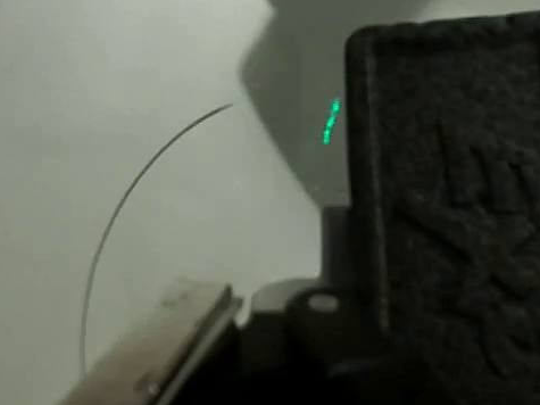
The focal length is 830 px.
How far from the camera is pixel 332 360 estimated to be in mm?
104

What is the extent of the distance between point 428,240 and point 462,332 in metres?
0.018

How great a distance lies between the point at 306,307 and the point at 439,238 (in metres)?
0.038

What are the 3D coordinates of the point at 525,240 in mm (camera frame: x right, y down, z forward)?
(47, 7, 149)

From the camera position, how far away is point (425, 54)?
16.4 cm

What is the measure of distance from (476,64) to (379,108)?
0.072ft

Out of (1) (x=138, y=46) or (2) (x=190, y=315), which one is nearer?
(2) (x=190, y=315)

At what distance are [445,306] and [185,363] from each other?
5.6 centimetres

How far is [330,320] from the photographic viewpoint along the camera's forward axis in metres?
0.119

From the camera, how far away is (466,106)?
159mm

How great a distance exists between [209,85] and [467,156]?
25.0 centimetres

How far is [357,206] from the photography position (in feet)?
0.497

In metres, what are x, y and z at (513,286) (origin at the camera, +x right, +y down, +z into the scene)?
(0.043, 0.015, 0.146)

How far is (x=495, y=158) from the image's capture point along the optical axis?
15.5 centimetres

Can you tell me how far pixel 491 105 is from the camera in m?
0.158

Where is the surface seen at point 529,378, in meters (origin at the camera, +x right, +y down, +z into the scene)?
(0.045, 0.030, 0.141)

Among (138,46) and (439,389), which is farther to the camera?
(138,46)

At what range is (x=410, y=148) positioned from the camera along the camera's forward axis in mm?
157

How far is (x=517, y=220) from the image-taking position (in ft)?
0.493

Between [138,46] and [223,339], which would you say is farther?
[138,46]
